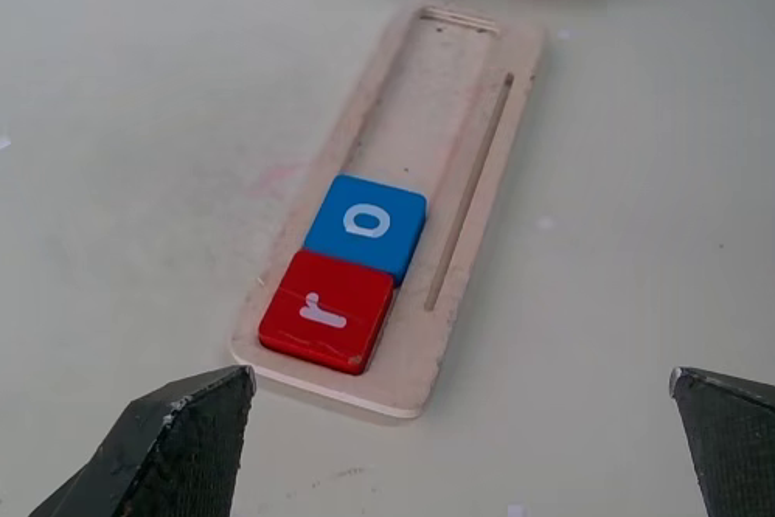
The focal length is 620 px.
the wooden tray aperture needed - 6cm.
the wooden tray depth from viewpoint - 22cm.
